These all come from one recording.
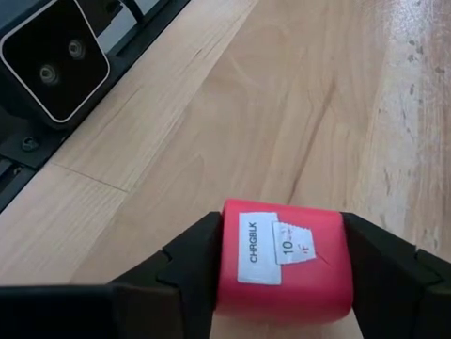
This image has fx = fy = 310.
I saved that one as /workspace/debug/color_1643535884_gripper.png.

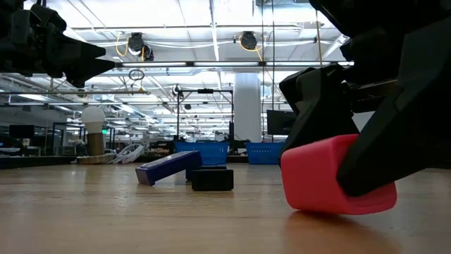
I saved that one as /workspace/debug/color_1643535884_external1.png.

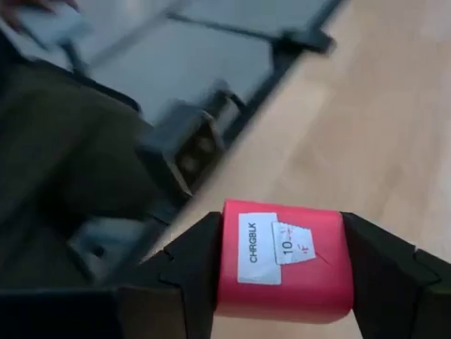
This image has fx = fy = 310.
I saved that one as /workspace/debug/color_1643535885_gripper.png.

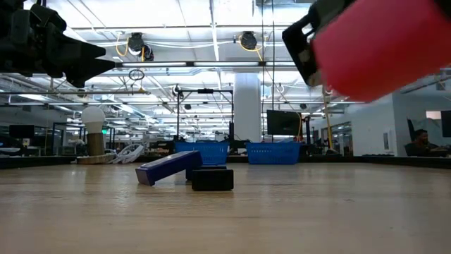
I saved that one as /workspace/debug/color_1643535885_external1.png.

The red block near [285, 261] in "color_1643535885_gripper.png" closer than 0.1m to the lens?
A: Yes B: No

A: Yes

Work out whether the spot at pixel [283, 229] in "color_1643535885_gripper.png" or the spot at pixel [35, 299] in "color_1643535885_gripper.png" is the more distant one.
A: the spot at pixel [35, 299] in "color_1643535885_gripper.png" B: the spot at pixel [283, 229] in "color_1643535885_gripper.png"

B: the spot at pixel [283, 229] in "color_1643535885_gripper.png"

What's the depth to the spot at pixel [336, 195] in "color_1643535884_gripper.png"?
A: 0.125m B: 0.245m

A: 0.125m

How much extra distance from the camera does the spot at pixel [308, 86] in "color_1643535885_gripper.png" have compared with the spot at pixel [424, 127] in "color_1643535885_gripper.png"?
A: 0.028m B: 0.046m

B: 0.046m

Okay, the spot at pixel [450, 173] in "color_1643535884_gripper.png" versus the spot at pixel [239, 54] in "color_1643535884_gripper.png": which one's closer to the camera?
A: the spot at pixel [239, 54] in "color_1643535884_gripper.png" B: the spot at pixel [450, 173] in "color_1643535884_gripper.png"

B: the spot at pixel [450, 173] in "color_1643535884_gripper.png"

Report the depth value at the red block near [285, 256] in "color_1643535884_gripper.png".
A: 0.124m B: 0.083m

B: 0.083m

